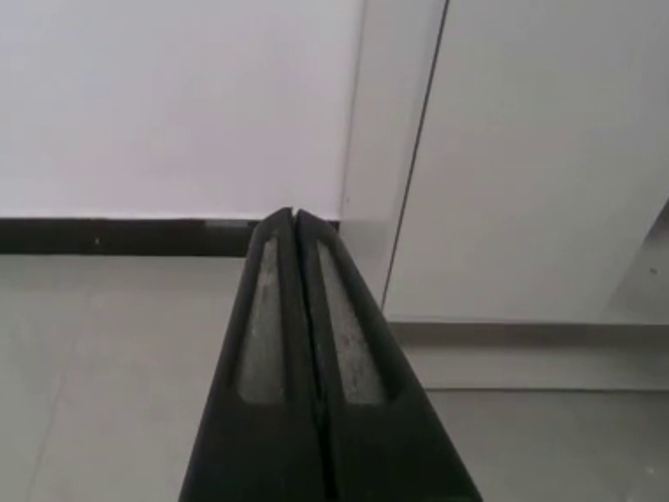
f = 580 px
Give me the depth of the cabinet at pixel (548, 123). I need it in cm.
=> 47.0 cm
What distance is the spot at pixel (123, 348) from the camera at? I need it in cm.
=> 66.7 cm
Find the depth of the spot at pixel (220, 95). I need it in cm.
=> 66.3 cm
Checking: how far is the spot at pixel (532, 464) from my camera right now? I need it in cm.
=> 63.5 cm
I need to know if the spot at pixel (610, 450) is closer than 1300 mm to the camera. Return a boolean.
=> true
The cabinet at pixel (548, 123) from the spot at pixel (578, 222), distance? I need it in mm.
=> 111 mm
